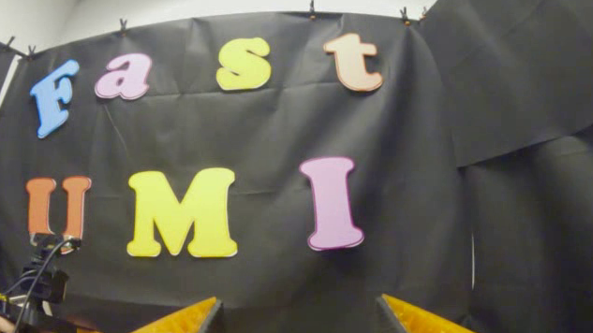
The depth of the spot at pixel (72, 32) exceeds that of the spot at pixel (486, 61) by 0.641 m.
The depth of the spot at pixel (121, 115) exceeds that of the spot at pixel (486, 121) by 0.160 m.
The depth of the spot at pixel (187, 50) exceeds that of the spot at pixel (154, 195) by 0.146 m.
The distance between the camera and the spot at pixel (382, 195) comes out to 0.858 m.
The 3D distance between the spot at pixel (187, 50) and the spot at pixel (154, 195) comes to 0.591 m.
